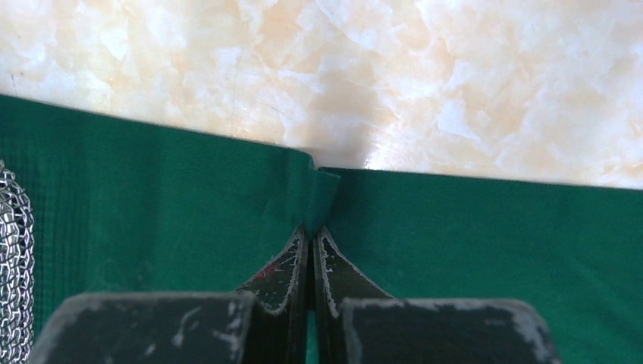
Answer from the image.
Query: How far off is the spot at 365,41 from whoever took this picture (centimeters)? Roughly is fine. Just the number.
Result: 13
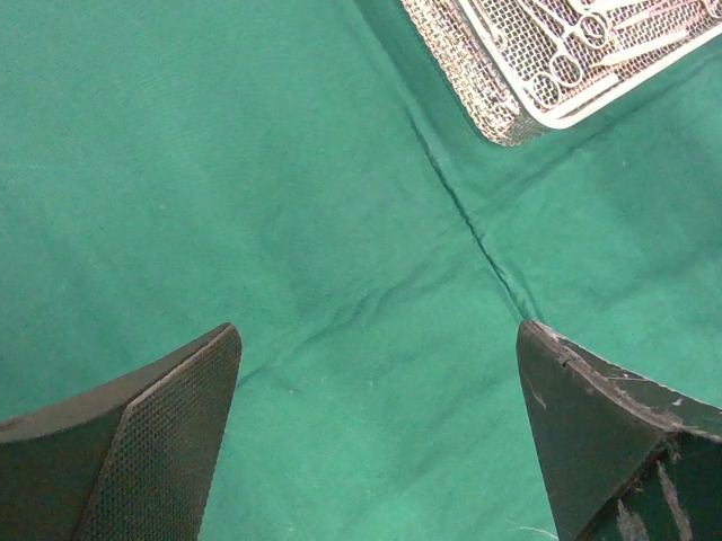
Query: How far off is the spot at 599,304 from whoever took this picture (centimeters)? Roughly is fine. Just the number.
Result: 38
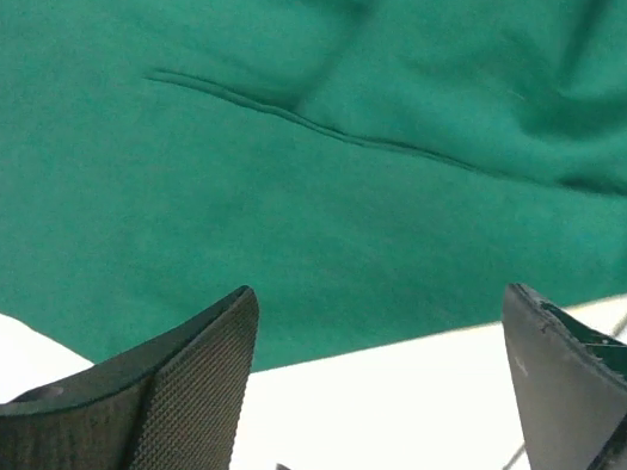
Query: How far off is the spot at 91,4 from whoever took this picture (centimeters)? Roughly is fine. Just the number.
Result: 30
